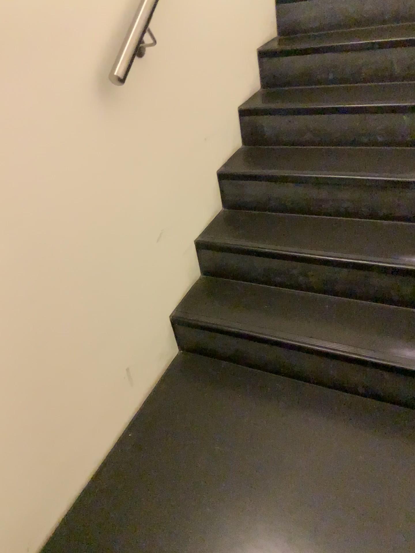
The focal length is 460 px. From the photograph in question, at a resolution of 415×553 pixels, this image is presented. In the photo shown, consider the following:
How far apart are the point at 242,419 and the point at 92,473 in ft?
1.61

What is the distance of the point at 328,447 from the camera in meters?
1.35

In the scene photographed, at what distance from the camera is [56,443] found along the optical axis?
125 centimetres

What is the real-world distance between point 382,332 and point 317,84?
1.14m

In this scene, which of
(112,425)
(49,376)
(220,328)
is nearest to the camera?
(49,376)

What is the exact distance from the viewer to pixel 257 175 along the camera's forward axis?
6.04ft

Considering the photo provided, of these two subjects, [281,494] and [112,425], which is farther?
[112,425]

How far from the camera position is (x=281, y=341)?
59.8 inches

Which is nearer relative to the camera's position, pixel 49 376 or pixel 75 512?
pixel 49 376

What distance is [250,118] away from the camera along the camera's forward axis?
1958 millimetres

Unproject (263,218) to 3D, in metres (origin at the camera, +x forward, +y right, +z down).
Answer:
(1.86, 0.23, -0.21)

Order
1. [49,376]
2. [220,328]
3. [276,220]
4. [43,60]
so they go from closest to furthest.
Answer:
[43,60] → [49,376] → [220,328] → [276,220]

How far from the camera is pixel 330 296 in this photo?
1613 mm

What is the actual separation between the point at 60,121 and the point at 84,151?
11cm

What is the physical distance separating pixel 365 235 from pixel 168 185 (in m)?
0.72

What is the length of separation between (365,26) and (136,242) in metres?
1.47

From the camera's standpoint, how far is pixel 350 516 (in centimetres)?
119

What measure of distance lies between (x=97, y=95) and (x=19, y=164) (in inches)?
12.5

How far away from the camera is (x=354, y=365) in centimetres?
142

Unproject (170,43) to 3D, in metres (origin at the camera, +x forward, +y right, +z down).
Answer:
(1.48, -0.12, -0.73)

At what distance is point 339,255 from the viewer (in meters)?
1.56

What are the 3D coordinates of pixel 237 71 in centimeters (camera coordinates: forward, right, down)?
(193, 13, -84)
